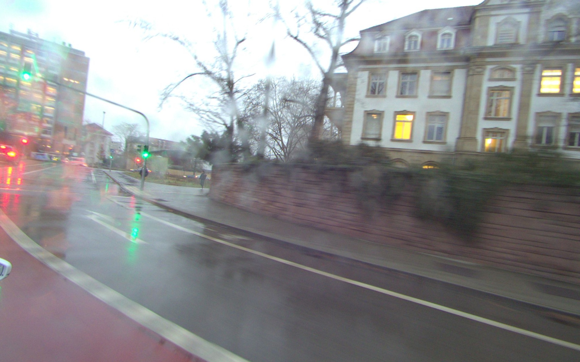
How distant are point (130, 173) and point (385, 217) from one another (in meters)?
47.5

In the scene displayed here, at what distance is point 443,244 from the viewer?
8.89 metres

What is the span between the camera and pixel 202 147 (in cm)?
2026

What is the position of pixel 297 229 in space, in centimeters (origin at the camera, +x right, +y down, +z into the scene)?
(24, 147, 1124)

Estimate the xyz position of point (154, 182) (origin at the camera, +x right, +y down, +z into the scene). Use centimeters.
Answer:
(-1466, -68, 3196)

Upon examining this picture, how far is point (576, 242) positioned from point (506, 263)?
159cm

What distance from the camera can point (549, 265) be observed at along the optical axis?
7.67 metres

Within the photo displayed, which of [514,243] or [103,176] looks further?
[103,176]

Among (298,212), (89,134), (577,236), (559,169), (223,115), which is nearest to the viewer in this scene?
(577,236)

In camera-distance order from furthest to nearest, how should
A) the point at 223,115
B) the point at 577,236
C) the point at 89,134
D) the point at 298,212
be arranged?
the point at 89,134 → the point at 223,115 → the point at 298,212 → the point at 577,236

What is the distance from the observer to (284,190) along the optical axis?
42.9 ft

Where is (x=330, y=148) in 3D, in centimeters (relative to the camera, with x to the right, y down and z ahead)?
(165, -162, 1246)

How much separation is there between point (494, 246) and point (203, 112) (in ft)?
66.2

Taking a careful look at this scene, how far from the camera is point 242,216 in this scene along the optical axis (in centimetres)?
1286

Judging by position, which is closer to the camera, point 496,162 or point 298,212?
point 496,162

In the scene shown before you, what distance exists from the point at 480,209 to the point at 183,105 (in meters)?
21.0

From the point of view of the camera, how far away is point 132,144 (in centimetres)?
5393

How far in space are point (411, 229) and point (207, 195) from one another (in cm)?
1744

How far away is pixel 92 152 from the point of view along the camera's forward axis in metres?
51.1

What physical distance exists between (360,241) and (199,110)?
1678cm

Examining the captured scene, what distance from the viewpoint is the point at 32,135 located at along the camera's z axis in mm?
52571

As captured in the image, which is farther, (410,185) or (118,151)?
(118,151)

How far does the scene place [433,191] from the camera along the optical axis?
8.96m
